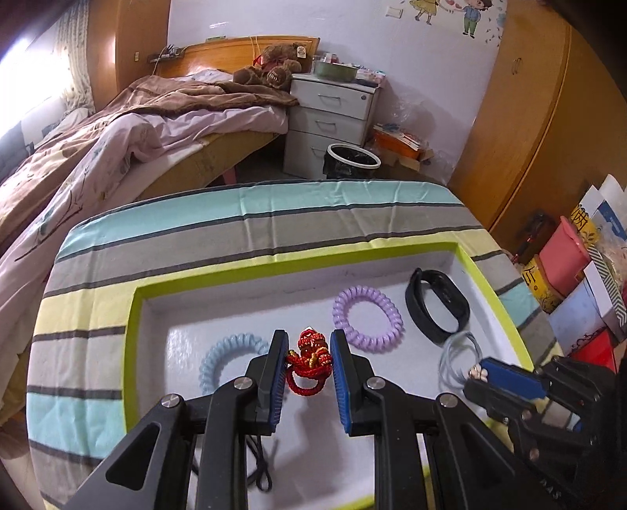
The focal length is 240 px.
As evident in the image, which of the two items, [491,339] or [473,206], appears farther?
[473,206]

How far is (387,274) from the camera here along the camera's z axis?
20.1 cm

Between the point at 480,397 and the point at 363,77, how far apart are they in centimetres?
128.6

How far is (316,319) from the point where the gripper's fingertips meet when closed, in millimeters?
41

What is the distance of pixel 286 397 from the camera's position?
0.134 meters

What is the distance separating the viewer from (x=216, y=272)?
15.0cm

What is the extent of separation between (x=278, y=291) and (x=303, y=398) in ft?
0.258

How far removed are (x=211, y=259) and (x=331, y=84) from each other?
1.072 meters

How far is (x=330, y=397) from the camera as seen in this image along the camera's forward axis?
137 mm

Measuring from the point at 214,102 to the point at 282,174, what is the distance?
0.607 meters

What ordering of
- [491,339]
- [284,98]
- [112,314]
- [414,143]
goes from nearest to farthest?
1. [112,314]
2. [491,339]
3. [284,98]
4. [414,143]

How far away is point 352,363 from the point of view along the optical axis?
9.2 centimetres

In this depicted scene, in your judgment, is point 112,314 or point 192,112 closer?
point 112,314

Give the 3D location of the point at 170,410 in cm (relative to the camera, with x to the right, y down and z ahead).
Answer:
(-4.6, 4.5, 6.0)

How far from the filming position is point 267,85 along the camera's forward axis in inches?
35.77

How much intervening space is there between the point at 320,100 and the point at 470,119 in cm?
96.4

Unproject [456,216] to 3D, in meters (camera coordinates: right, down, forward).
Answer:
(0.213, -0.085, 0.300)

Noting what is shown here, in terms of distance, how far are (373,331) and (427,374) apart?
2.13 inches

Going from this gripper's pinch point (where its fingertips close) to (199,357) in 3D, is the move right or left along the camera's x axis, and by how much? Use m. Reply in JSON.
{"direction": "left", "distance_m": 0.074}

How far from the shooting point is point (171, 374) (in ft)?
0.428

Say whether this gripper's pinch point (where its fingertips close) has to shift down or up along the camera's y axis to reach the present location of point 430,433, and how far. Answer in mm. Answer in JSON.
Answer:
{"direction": "down", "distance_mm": 20}

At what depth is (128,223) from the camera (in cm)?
20.6

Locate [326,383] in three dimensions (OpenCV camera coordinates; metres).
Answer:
(0.010, 0.070, 0.143)

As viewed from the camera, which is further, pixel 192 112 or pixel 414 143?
pixel 414 143

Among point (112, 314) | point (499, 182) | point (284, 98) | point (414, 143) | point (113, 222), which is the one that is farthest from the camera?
point (414, 143)

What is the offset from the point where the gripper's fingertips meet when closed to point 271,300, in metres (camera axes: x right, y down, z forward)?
(-0.029, -0.016, 0.045)

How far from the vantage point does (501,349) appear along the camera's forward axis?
160mm
